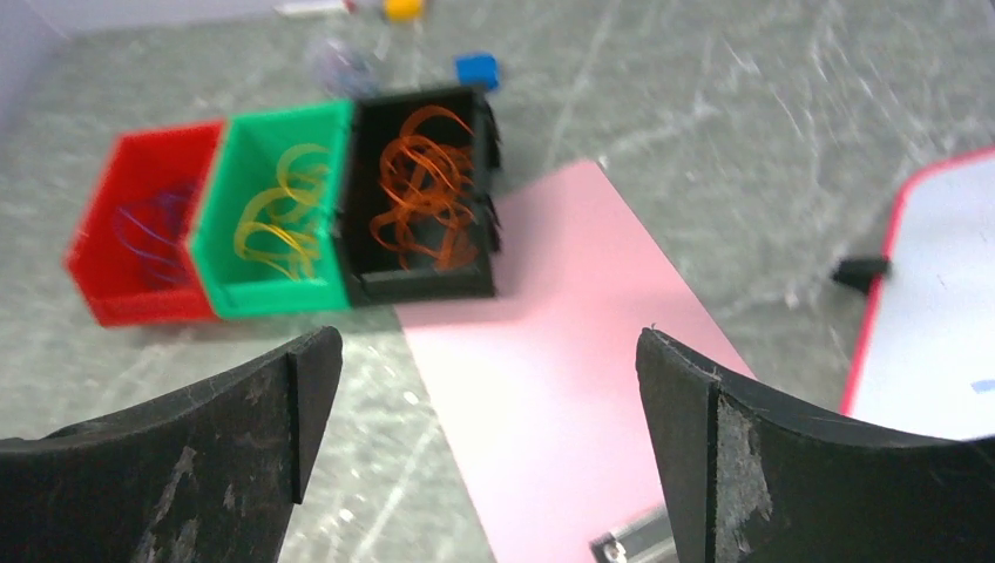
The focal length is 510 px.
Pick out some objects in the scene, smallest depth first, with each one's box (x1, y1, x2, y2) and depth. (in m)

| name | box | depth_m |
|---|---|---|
| white board with red edge | [841, 148, 995, 440] | 0.291 |
| black clip | [831, 256, 891, 297] | 0.352 |
| pink paper sheet | [397, 162, 749, 563] | 0.385 |
| black plastic bin | [332, 87, 500, 306] | 0.399 |
| green plastic bin | [189, 100, 354, 319] | 0.418 |
| red plastic bin | [65, 121, 226, 327] | 0.454 |
| blue block | [454, 53, 500, 91] | 0.518 |

